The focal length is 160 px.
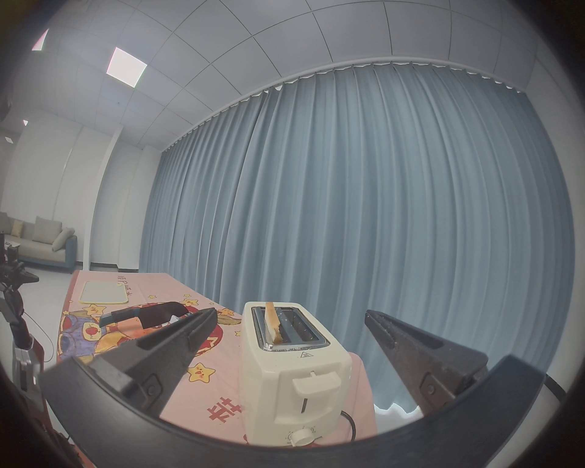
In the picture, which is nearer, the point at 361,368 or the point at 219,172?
the point at 361,368

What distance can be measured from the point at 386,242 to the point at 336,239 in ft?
0.970

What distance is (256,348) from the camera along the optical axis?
0.162 meters

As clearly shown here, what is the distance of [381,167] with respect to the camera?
87.0cm

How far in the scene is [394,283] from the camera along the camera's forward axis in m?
0.756

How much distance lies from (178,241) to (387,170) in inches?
91.00

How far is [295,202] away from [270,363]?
1021 millimetres

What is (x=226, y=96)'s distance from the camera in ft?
5.260

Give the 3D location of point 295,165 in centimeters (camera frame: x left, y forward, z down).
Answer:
(-2.1, 114.9, -51.7)

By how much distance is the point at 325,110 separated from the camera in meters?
1.140

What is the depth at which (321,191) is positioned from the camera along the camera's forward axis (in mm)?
1031

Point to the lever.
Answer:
(315, 382)

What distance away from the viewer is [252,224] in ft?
3.993

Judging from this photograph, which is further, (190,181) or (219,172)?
(190,181)

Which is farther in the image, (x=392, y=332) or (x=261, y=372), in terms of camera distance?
(x=261, y=372)

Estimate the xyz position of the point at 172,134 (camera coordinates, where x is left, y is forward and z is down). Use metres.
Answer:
(2.356, 2.325, -1.957)

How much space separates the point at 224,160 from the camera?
156.2 cm

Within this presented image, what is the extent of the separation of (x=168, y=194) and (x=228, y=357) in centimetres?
284.1
